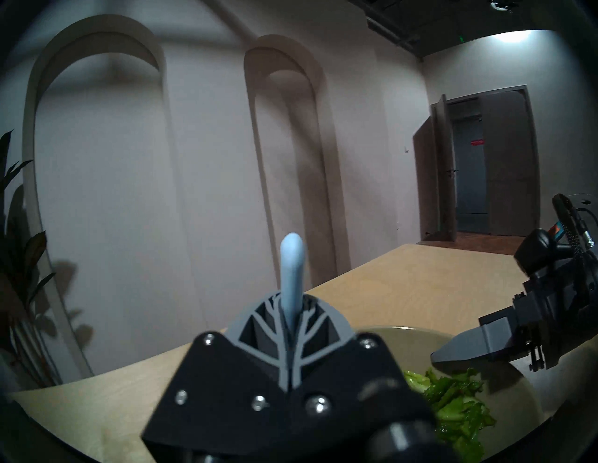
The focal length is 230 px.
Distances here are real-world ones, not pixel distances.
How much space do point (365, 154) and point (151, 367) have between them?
7.399ft

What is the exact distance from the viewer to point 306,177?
1979mm

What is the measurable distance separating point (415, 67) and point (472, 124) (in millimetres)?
1305

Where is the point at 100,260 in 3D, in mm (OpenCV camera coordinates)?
(-1070, 171, 1122)

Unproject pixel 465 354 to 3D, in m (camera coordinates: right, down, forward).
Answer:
(0.149, 0.108, 0.169)

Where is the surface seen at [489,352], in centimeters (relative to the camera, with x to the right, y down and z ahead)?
(15.9, 9.9, 15.1)

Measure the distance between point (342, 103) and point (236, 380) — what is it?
7.415ft

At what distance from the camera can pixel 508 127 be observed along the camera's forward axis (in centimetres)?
261.4

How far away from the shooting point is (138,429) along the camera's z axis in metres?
0.211

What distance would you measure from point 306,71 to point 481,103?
9.548 ft

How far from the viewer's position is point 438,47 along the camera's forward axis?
310.1 centimetres

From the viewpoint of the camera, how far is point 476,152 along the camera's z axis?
10.263 feet

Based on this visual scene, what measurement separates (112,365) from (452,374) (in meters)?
1.714

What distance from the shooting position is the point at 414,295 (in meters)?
0.459

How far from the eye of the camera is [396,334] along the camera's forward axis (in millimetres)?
228

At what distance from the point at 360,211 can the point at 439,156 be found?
2.511 meters

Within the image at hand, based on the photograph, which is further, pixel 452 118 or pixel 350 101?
pixel 452 118

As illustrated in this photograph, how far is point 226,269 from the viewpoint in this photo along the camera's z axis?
1.407 m

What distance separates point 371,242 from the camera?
2253mm

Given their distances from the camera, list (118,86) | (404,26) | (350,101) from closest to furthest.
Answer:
1. (118,86)
2. (350,101)
3. (404,26)

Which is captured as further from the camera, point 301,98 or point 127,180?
point 301,98

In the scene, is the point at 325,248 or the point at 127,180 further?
the point at 325,248

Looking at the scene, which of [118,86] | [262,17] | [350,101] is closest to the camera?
[118,86]
